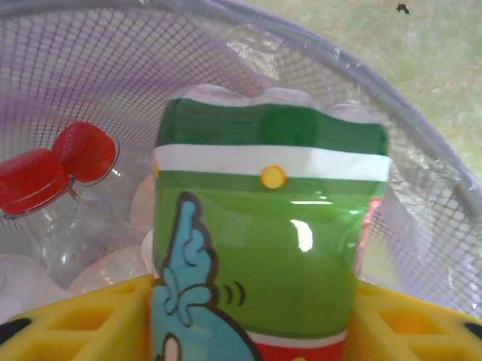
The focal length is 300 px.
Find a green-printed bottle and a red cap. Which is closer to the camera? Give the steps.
Green-printed bottle: at (269, 183), depth ≈ 5.8 cm
Red cap: at (34, 177), depth ≈ 12.5 cm
Depths: 5.8 < 12.5
Closer: green-printed bottle
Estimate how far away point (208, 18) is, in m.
0.100
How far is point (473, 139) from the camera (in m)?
0.437
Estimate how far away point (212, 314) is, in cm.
6.2
